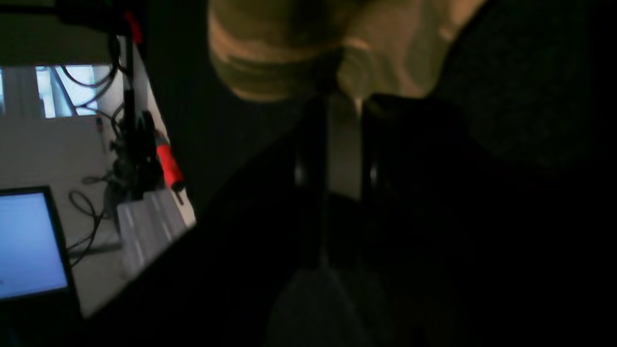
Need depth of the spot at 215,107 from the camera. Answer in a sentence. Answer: The depth is 0.289 m.
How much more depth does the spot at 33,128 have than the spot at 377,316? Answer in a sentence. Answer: The spot at 33,128 is farther by 1.806 m.
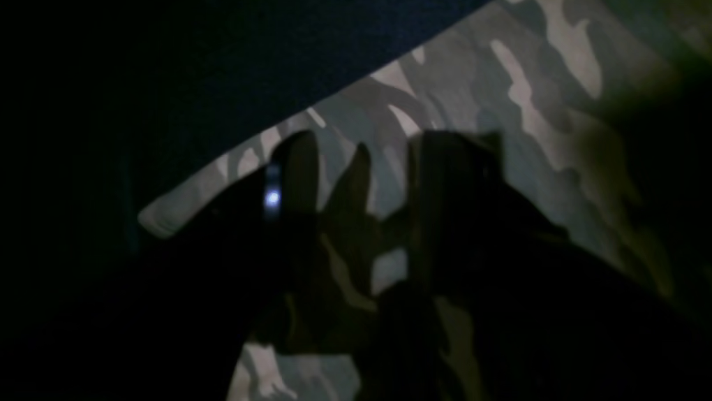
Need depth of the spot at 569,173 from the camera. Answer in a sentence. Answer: The depth is 0.130 m.
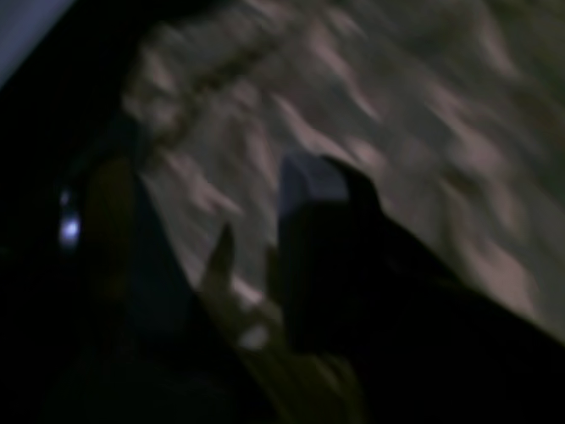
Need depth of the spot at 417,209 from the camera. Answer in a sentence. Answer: The depth is 0.259 m.
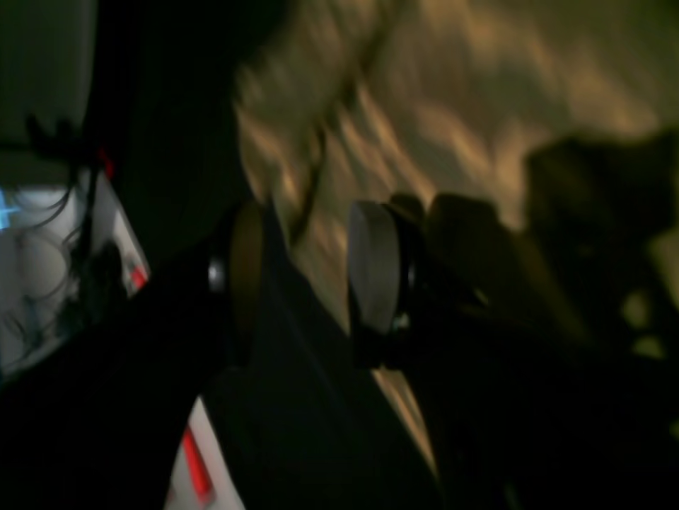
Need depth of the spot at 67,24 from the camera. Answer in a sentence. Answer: The depth is 0.551 m.
